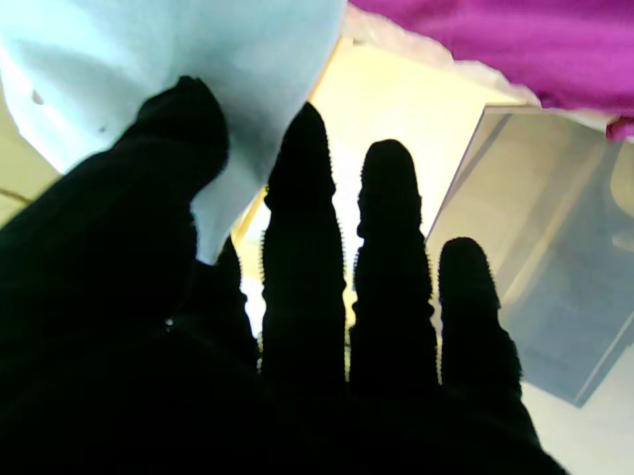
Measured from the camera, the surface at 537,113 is 54.0 cm away.
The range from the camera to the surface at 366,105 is 60.4 cm.
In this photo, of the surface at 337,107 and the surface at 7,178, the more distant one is the surface at 337,107.
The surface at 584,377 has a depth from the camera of 57.6 cm.
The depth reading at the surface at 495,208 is 59.6 cm.
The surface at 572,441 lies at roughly 59.9 cm from the camera.
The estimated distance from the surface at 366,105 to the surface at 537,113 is 25.2 cm.
